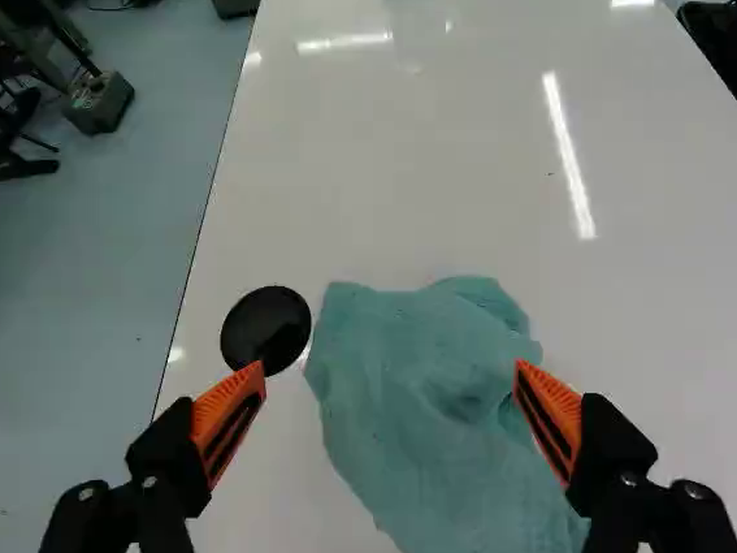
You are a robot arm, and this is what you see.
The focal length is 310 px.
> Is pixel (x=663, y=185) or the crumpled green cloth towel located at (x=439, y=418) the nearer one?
the crumpled green cloth towel located at (x=439, y=418)
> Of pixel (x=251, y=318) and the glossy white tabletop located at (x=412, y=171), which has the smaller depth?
pixel (x=251, y=318)
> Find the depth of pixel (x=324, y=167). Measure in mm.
370 mm
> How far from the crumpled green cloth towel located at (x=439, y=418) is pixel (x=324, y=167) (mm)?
298 mm
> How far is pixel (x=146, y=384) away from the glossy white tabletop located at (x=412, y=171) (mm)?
1272 mm
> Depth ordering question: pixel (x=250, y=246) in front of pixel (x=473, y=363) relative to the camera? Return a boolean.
false
